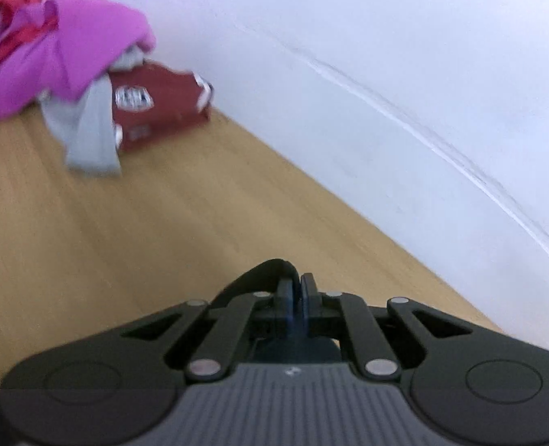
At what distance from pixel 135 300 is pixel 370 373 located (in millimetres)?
268

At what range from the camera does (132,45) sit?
419 mm

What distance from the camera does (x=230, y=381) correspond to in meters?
0.060

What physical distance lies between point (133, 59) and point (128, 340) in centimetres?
53.8

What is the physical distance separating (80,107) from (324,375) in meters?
0.463

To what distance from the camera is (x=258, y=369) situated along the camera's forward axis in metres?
0.064

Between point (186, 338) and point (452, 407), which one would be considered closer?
point (452, 407)

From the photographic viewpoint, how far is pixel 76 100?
0.347m

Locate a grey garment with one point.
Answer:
[89,132]

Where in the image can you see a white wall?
[410,79]

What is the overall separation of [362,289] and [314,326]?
33.9 cm

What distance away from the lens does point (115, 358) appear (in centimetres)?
6.4

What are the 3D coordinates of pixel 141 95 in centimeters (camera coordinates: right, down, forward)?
(-22.4, -21.3, 43.8)

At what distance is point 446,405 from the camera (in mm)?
46

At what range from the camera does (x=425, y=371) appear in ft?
0.189

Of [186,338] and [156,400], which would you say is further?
[186,338]

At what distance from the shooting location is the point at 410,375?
0.058m

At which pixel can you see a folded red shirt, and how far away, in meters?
(158, 103), 0.454 meters

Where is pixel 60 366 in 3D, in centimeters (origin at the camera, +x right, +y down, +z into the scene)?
(-5.6, 3.6, 5.6)

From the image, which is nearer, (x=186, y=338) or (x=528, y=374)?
(x=528, y=374)
